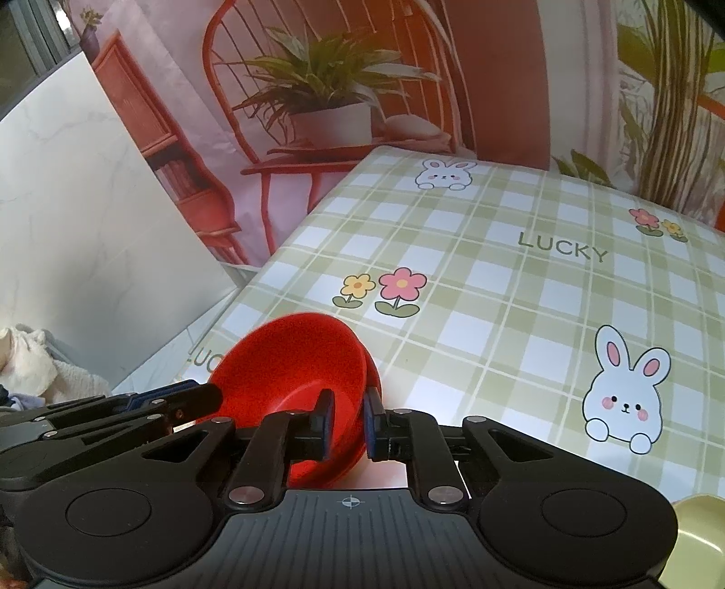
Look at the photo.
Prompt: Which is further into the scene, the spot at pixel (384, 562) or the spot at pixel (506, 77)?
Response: the spot at pixel (506, 77)

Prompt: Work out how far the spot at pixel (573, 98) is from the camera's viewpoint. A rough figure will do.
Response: 29 cm

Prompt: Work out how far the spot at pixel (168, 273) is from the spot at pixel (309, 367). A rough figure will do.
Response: 102 cm

